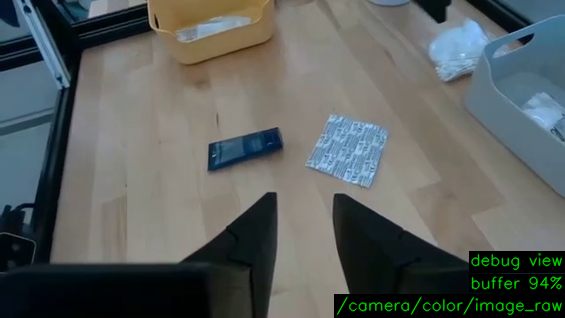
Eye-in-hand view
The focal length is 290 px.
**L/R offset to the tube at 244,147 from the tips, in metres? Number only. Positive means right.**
-0.058

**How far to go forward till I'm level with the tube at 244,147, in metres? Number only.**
0.253

